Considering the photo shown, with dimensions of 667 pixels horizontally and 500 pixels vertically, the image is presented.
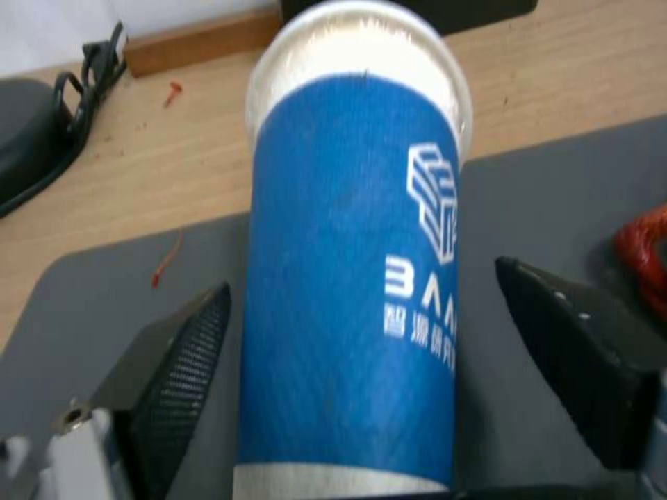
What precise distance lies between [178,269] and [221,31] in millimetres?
214

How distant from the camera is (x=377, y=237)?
96mm

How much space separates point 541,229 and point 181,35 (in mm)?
346

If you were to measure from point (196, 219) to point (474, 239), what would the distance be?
18.8 centimetres

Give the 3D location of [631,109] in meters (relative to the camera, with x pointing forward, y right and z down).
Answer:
(0.252, 0.225, -0.082)

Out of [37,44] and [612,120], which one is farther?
[37,44]

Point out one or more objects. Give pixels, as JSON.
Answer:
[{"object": "blue-and-white cup", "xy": [351, 278]}]

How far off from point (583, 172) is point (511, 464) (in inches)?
6.37

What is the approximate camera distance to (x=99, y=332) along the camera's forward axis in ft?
0.654

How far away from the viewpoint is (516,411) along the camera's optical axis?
0.145m

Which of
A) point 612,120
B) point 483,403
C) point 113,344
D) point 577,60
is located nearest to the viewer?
point 483,403

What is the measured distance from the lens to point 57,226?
10.45 inches

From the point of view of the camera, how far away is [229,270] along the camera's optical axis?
21.1 cm

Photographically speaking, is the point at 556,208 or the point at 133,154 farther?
the point at 133,154

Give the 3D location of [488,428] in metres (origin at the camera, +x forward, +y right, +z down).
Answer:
(0.142, 0.066, 0.055)

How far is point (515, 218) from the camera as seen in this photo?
0.670 feet

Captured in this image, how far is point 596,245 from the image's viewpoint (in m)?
0.186

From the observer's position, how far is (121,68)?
0.367m
